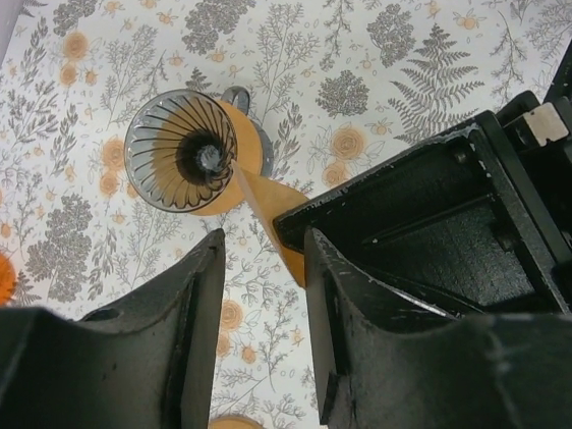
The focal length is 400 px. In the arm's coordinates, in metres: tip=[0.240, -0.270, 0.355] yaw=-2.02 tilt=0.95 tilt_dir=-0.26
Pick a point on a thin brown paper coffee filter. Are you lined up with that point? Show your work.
Thin brown paper coffee filter: pixel (270, 199)
Spot straight below the gripper: (271, 236)
Offset right in the picture ~ 0.000 m
Offset up in the picture ~ 0.014 m
Picture right, in the arm's axes = (cos(yaw), sin(yaw)) = (cos(-2.02), sin(-2.02)) = (-0.434, -0.901)
Picture up, in the arm's axes = (-sin(yaw), cos(yaw)) = (0.901, -0.434)
Move = offset right * picture right + offset up * picture up = 0.000 * (-0.434, -0.901) + 0.014 * (0.901, -0.434) = (0.013, -0.006) m
New position = tip + move = (0.240, -0.270) + (0.013, -0.006) = (0.253, -0.276) m
Distance to move = sqrt(0.013**2 + (-0.006)**2) = 0.014 m
Lined up (within 0.02 m)? 0.014 < 0.02, so yes
